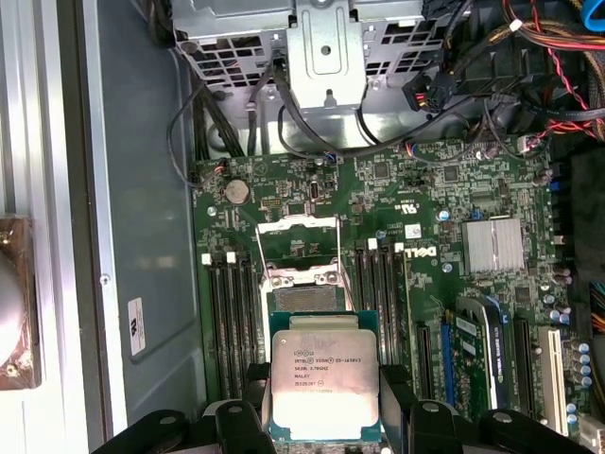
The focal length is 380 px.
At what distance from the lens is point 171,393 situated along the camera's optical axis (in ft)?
0.840

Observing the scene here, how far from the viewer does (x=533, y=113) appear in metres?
0.306

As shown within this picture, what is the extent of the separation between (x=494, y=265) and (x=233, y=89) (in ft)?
0.875

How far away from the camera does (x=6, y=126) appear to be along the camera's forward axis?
343 millimetres

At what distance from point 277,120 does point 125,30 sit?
5.72 inches

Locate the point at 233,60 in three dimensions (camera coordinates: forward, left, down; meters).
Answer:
(0.277, 0.052, -0.128)

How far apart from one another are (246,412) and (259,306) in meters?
0.219

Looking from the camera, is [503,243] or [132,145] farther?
[503,243]

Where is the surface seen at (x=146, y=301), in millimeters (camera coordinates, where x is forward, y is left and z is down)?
(225, 94, 42)

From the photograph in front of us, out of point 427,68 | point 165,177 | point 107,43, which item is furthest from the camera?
point 427,68

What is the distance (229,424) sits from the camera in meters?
0.095

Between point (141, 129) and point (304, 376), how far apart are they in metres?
0.180

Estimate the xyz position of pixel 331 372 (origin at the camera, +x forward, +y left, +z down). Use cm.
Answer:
(14.5, -1.1, 5.5)

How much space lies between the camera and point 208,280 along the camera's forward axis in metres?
0.319

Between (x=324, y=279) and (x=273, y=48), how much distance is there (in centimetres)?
18.0

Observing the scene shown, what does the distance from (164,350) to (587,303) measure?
1.062 feet

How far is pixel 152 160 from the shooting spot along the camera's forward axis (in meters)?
0.249

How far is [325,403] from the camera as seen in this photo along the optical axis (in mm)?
144

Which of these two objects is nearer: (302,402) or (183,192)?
(302,402)

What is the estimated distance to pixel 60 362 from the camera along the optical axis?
0.338 m

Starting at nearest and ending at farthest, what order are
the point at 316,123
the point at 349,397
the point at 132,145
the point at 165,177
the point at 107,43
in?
the point at 349,397 → the point at 107,43 → the point at 132,145 → the point at 165,177 → the point at 316,123

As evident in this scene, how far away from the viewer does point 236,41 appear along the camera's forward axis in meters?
0.250

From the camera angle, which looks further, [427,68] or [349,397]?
[427,68]
